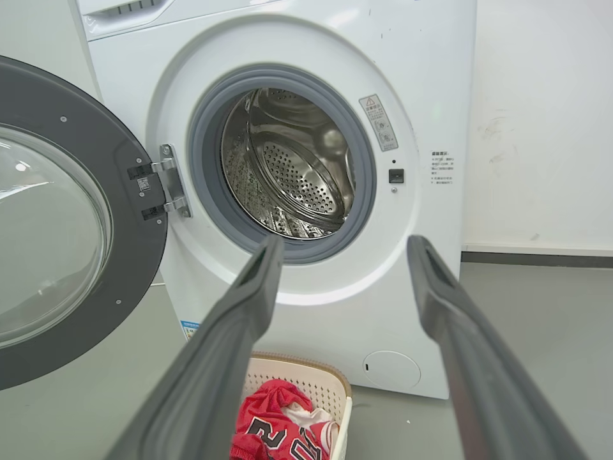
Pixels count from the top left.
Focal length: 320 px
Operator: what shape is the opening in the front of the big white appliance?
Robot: round, like a circle
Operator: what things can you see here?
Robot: there's a white washing machine with its door open, a basket with red clothing in it, and two gripper fingers.
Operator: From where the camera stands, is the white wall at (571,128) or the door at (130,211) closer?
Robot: door
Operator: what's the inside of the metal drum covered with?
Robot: lots of small holes
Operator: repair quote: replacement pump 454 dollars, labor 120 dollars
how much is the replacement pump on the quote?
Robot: the replacement pump is 454 dollars.
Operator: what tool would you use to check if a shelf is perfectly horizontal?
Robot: a spirit level
